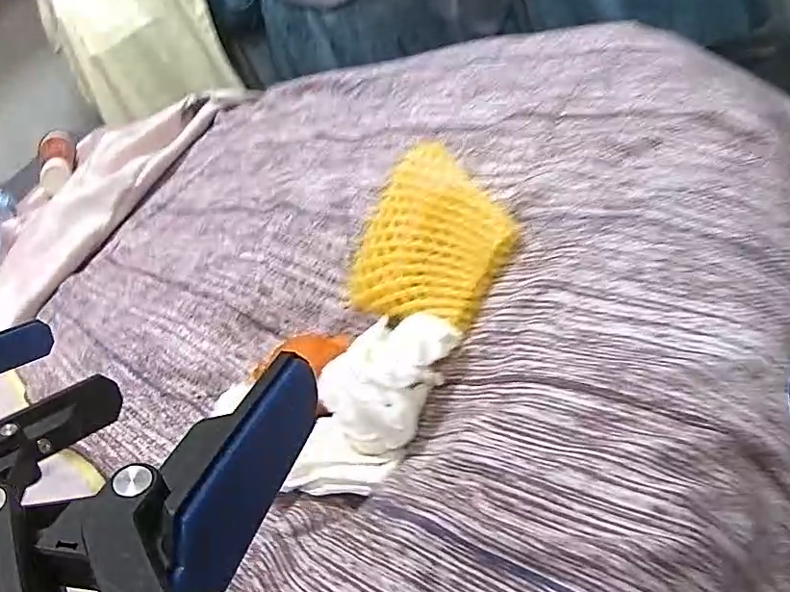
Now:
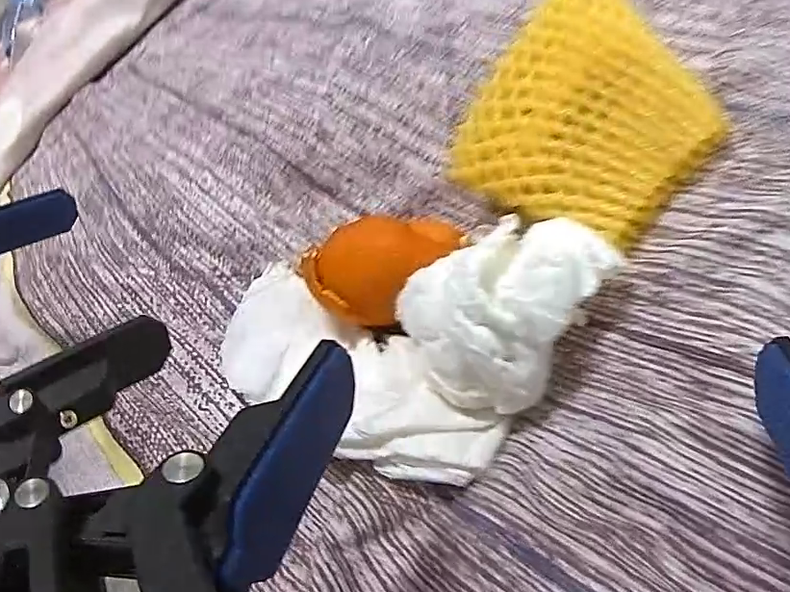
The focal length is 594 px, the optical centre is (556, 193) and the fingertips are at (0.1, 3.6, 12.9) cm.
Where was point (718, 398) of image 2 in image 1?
[512, 400]
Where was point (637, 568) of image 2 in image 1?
[460, 507]
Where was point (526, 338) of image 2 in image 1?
[395, 387]
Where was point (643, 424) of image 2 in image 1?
[468, 426]
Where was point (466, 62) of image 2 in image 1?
[358, 224]
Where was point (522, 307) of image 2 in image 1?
[389, 367]
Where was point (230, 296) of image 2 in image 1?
[206, 408]
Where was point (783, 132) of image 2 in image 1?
[558, 226]
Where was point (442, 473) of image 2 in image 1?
[351, 487]
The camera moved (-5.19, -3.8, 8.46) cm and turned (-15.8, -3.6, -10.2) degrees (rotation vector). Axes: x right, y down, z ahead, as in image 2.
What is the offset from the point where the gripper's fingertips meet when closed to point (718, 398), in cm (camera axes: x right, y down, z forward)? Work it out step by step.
Match in image 1: (512, 400)
Lens distortion: too large to triangulate
Estimated depth: about 14.0 cm
Right of the camera: about 4.1 cm
Down from the camera: about 5.2 cm
From the fingertips = (right, down, depth) - fingertips = (4.1, 5.2, 14.0) - (0.1, 3.6, 12.9) = (4.0, 1.6, 1.1) cm
Is that point where the fingertips would close? maybe
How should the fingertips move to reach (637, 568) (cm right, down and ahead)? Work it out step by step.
Match in image 1: (460, 507)
Lens distortion: significant, but it mostly cancels in the depth
Corrected for the turn = (460, 507) rotated by (15.8, 3.6, 10.2) degrees = (470, 303)
Shift in y = 303 - 568 = -265 px
Pixels from centre = 303 - 193 = 110 px
Depth = (focal length * move down - pixels from centre * move ahead) / shift = (594 * (-3.8) - 110 * 8.46) / (-265) = (-2257.2 - 930.6) / (-265) = -3187.8 / (-265) = 12.0 cm
Right of the camera: about 1.9 cm
Down from the camera: about 8.9 cm
From the fingertips = (right, down, depth) - fingertips = (1.9, 8.9, 12.0) - (0.1, 3.6, 12.9) = (1.8, 5.3, -0.9) cm
Is that point where the fingertips would close? no
